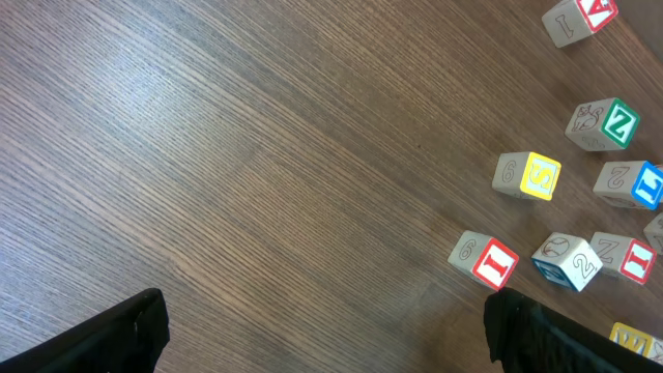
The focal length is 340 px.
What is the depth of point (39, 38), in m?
0.20
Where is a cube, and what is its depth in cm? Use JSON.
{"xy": [567, 262], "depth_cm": 25.2}
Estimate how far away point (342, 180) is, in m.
0.24
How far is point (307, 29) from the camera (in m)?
0.23
